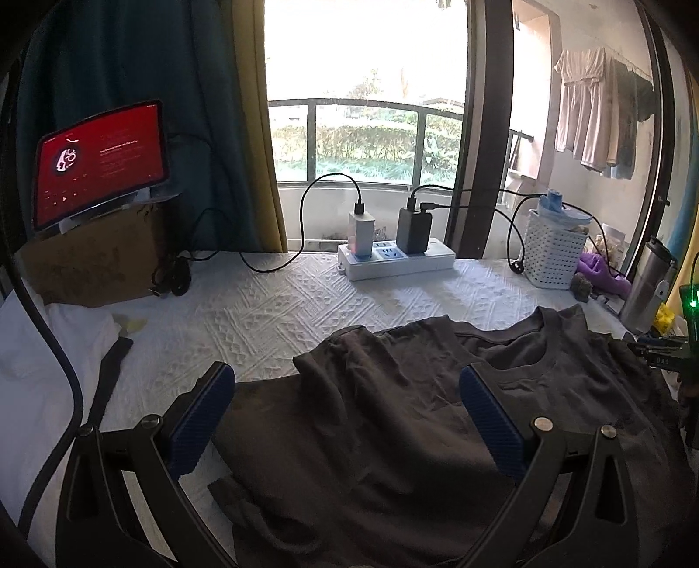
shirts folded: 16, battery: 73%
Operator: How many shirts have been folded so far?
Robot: 16 shirts
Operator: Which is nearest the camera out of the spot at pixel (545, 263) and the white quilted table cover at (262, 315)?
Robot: white quilted table cover at (262, 315)
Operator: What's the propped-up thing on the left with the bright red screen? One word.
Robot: Tablet
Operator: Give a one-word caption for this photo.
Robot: Laundry
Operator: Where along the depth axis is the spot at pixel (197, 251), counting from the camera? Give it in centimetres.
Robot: 42.9
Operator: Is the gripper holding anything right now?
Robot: No, its jaws are open and nothing is gripped between them.
